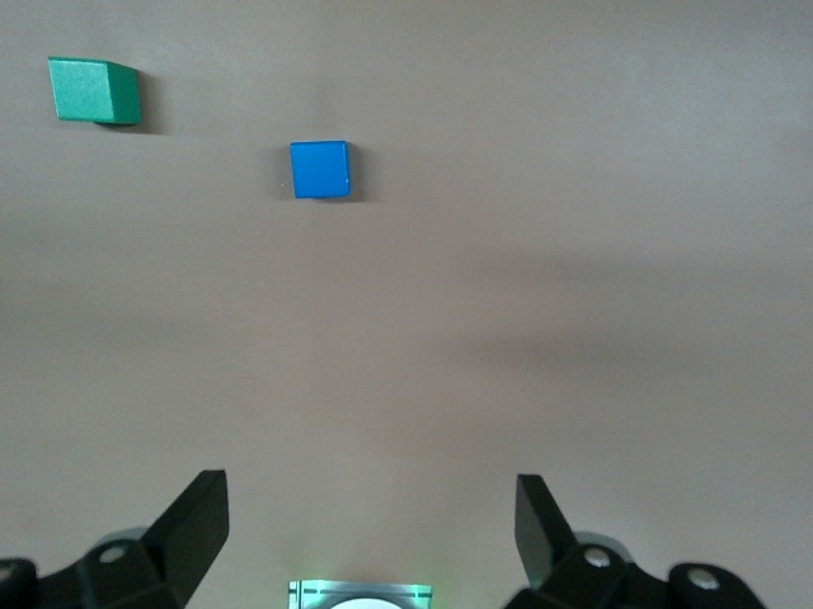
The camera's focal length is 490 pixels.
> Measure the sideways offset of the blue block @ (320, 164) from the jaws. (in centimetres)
6.7 cm left.
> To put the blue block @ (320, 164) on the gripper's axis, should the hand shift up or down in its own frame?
Up.
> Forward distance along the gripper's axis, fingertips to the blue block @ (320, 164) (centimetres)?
Approximately 30.0 cm.
